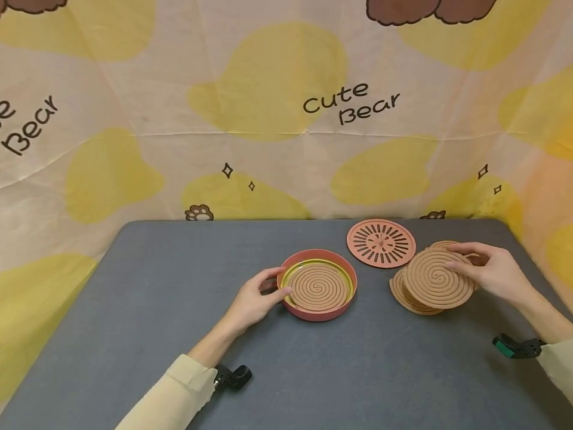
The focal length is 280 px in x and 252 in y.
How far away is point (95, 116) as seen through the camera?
0.556 meters

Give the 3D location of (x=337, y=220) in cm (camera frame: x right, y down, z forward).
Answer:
(14.4, 1.7, 78.7)

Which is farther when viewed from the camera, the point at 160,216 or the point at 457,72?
the point at 160,216

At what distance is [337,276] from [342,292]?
1.52 inches

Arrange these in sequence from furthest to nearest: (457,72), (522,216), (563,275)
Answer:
1. (522,216)
2. (563,275)
3. (457,72)

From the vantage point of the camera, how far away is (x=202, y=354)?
17.06 inches

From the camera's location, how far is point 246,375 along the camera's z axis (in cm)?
45.8

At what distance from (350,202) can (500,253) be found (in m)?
0.360

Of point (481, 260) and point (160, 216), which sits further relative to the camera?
point (160, 216)

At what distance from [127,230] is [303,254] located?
1.586ft

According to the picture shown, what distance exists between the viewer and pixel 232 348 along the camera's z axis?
523 millimetres

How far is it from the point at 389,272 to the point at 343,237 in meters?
0.152

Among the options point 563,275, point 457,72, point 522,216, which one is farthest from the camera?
point 522,216

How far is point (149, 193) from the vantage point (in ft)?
2.362

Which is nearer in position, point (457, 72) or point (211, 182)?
point (457, 72)

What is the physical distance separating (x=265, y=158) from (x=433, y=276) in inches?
17.44

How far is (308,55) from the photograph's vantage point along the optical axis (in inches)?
19.34

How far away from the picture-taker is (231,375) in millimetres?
452

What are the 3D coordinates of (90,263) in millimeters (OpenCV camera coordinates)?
(-460, 128, 691)

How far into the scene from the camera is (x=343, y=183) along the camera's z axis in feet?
2.267

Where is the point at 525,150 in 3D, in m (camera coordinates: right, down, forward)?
(0.526, -0.157, 0.590)

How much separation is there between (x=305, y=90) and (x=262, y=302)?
0.442 m

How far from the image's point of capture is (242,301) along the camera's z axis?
0.492 meters
